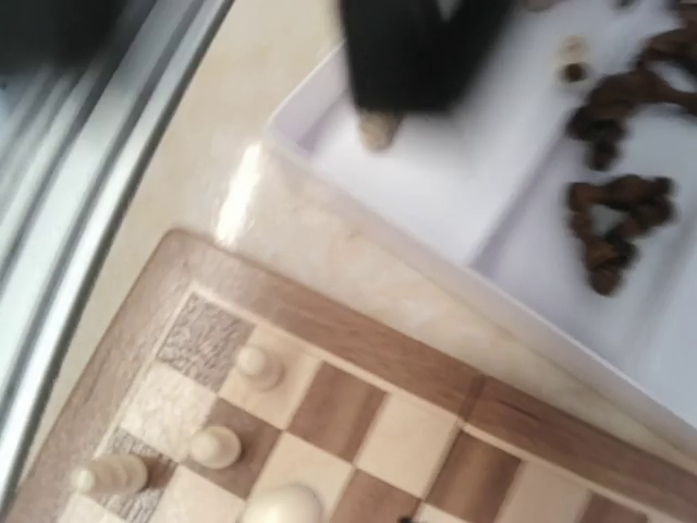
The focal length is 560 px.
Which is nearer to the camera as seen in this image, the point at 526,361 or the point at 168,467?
the point at 168,467

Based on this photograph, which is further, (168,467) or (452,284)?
(452,284)

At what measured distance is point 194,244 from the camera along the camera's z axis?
0.229 m

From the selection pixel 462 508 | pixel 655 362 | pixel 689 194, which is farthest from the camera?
pixel 689 194

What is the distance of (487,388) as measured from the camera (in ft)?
0.687

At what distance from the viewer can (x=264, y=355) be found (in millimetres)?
189

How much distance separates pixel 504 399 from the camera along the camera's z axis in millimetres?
208

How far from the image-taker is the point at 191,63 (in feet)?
0.928

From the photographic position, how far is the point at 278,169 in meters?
0.265

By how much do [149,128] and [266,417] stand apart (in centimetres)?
15.9

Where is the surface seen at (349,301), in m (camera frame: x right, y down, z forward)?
(0.003, 0.017, 0.246)

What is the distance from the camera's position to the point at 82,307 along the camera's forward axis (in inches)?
9.70

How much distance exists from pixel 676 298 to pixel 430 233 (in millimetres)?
124

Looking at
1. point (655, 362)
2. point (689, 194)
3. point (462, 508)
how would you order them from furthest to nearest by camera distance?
point (689, 194) > point (655, 362) > point (462, 508)

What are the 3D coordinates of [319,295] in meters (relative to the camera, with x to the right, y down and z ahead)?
(-0.009, 0.014, 0.222)

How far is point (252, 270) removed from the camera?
225 mm

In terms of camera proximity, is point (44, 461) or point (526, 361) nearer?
point (44, 461)

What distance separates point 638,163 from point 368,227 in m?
0.147

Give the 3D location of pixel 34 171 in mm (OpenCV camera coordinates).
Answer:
(-160, -47, 264)

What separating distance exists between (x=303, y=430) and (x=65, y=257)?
14.4cm

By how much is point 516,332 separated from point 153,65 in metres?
0.229

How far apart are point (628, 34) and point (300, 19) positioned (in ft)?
0.621

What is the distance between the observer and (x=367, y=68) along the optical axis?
0.211 feet
